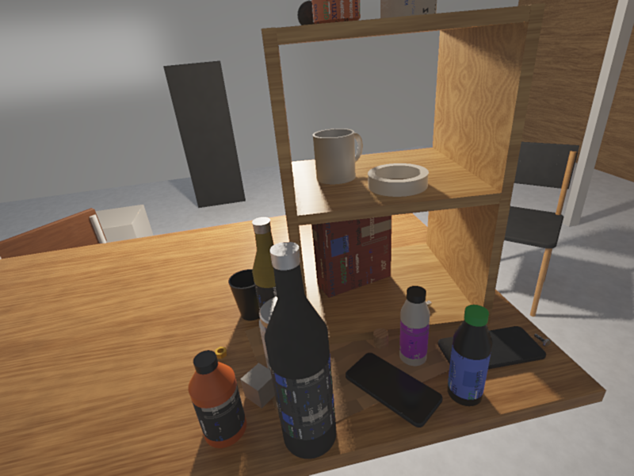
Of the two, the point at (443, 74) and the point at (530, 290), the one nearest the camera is the point at (443, 74).
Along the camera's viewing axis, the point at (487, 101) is 57.7 centimetres out.
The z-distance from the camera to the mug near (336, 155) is 63.8 centimetres.
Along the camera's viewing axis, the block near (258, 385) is 55.9 centimetres out.
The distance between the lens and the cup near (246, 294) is 71.7 centimetres.
